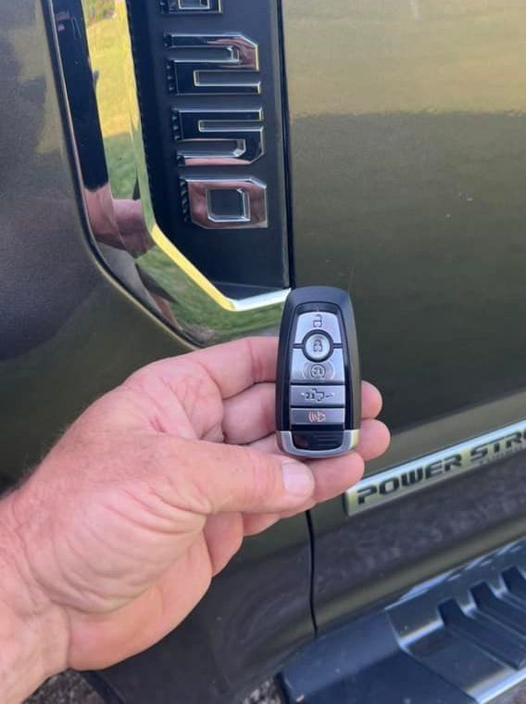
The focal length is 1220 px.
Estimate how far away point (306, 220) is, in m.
0.554
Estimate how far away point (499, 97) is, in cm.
57.7
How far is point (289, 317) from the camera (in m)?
0.541
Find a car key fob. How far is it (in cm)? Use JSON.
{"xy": [319, 375], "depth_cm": 55.0}
